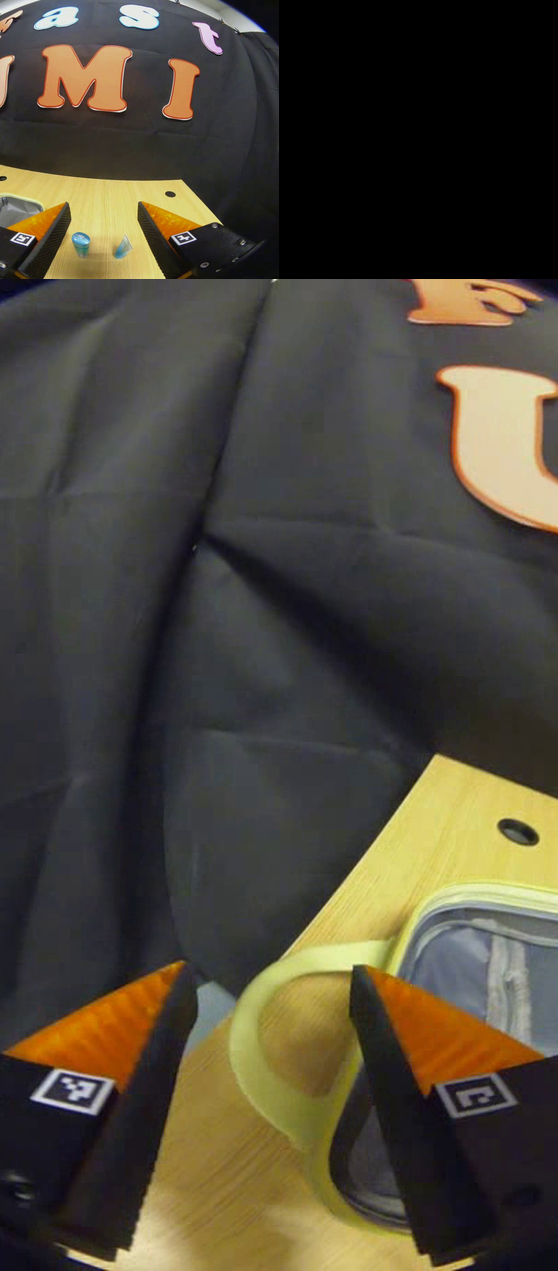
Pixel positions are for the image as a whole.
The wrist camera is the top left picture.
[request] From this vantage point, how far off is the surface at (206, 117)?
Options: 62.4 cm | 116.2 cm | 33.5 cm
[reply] 62.4 cm
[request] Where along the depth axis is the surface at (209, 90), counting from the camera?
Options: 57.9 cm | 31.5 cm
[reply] 57.9 cm
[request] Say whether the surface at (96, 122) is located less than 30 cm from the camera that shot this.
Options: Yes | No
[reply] No
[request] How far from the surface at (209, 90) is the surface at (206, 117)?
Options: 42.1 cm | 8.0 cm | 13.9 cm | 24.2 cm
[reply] 13.9 cm
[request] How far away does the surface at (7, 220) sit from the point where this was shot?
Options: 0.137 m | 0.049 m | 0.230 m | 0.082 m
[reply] 0.230 m
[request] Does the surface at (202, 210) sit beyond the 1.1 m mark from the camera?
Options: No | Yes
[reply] No
